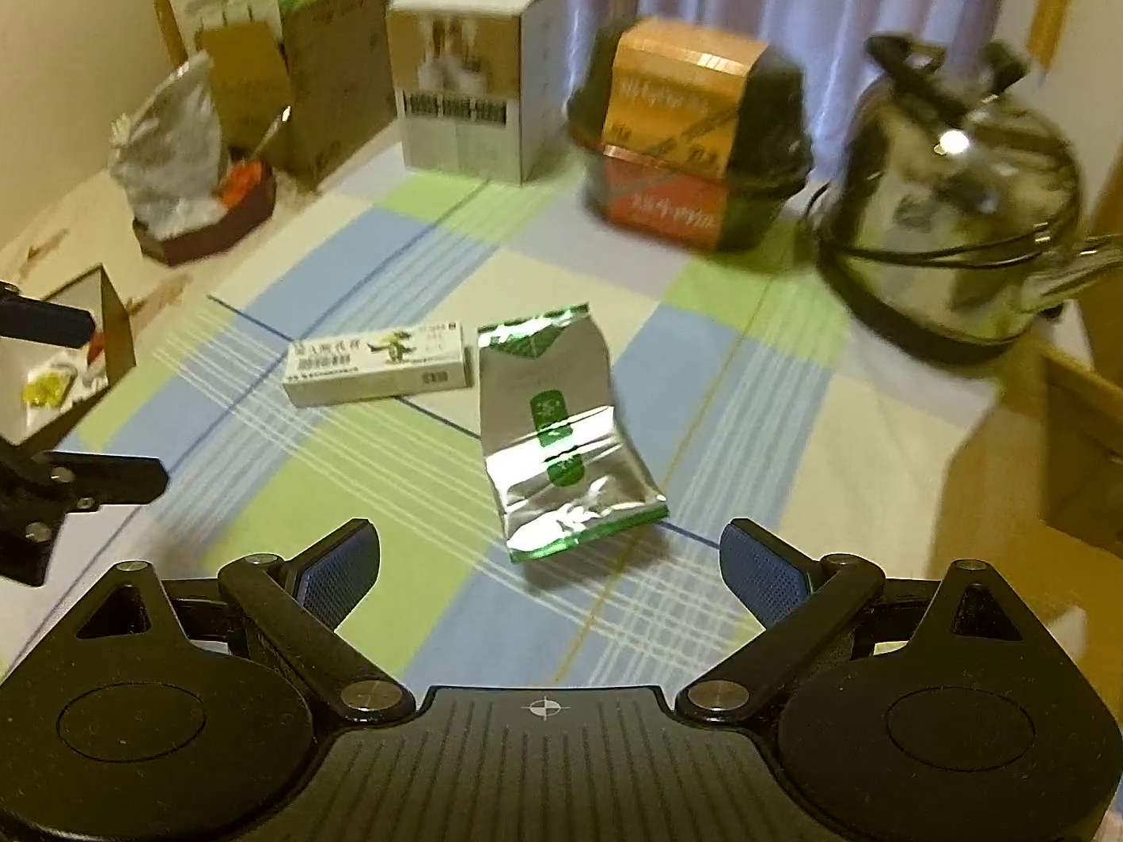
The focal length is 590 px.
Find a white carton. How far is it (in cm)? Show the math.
Pixel: (424, 358)
Endpoints: (369, 333), (377, 397)
Span in pixels = sqrt((377 - 369)**2 + (397 - 333)**2) = 64 px
Physical span ~ 4.5 cm
Distance from the camera = focal length * physical span / span in pixels = 590 * 4.5 / 64 = 41.5 cm
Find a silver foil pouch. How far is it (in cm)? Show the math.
Pixel: (569, 479)
Endpoints: (483, 451), (614, 409)
Span in pixels = sqrt((614 - 483)**2 + (451 - 409)**2) = 138 px
Physical span ~ 7.2 cm
Distance from the camera = focal length * physical span / span in pixels = 590 * 7.2 / 138 = 30.8 cm
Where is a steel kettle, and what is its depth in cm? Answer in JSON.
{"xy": [947, 237], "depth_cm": 34.9}
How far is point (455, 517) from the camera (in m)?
0.340
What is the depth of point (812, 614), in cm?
7.2
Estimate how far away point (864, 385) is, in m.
0.401
